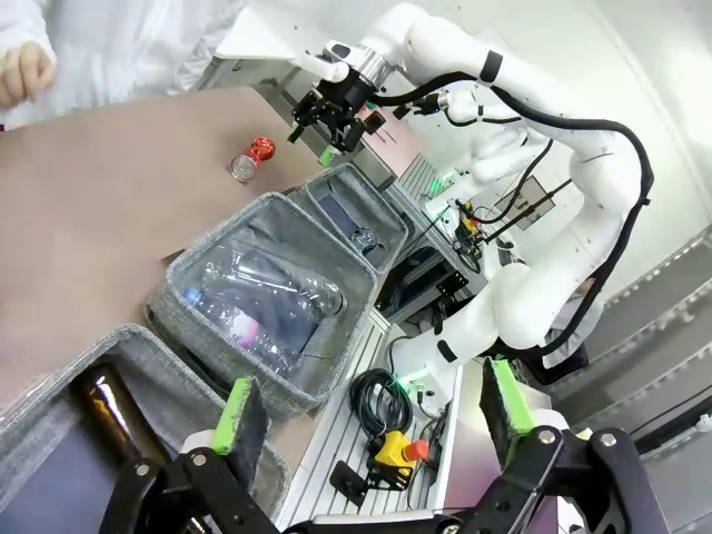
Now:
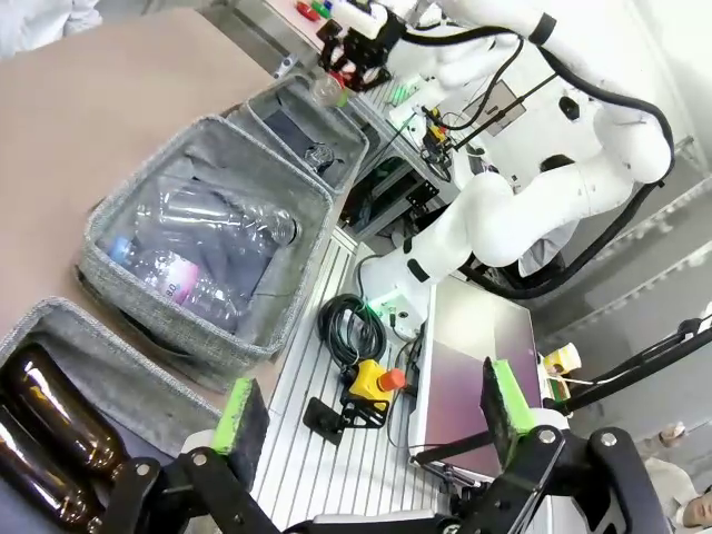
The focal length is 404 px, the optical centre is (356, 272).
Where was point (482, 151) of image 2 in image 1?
[511, 245]
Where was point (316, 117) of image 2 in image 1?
[362, 204]
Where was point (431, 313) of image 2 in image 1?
[456, 392]
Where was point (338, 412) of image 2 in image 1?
[363, 476]
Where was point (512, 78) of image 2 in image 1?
[542, 174]
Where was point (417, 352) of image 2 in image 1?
[441, 429]
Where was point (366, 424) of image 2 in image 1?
[389, 486]
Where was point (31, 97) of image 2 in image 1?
[113, 148]
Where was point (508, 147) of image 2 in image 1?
[537, 241]
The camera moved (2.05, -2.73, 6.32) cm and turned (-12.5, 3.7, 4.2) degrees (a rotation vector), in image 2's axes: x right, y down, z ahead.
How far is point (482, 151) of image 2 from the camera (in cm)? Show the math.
In image 1: (511, 245)
Lens distortion: too large to triangulate
Depth ≈ 236.3 cm
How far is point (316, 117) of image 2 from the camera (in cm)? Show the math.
In image 1: (362, 204)
Lens distortion: too large to triangulate
Depth ≈ 82.8 cm
